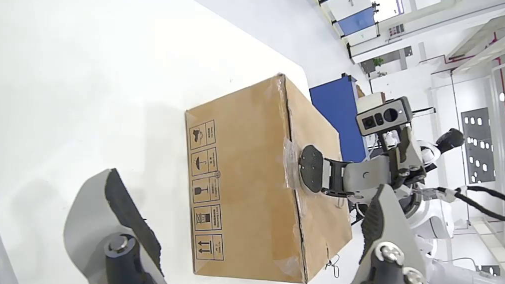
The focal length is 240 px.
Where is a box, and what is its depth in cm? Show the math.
Pixel: (247, 186)
Edge pixels: (263, 80), (273, 281)
Apparent size = √((273 − 263)² + (281 − 80)²) = 201 px
Actual size ≈ 24.1 cm
Depth = focal length × actual size / apparent size = 240 × 24.1 / 201 = 28.8 cm
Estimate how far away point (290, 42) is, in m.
3.051
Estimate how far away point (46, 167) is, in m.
0.198
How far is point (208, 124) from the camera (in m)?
0.333
